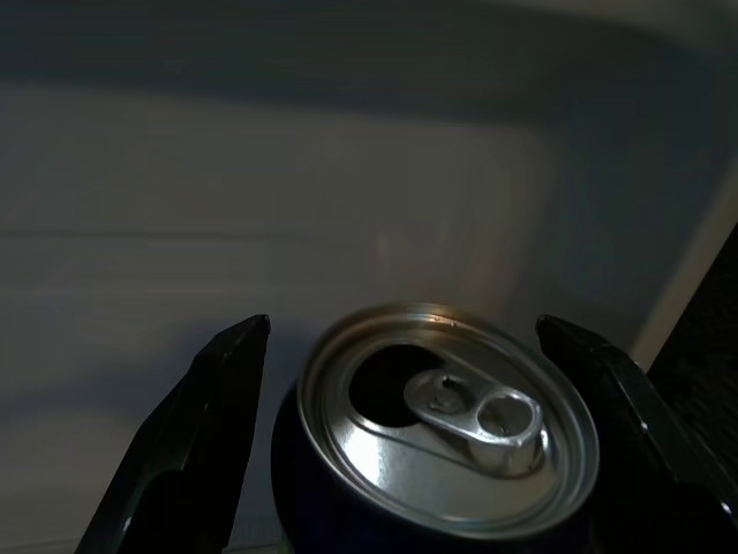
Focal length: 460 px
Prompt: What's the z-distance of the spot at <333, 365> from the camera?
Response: 8.0cm

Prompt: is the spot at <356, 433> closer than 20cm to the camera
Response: yes

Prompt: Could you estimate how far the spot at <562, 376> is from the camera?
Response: 8.0cm

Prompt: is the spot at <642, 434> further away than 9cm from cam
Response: no

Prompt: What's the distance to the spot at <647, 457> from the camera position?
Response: 6.8cm

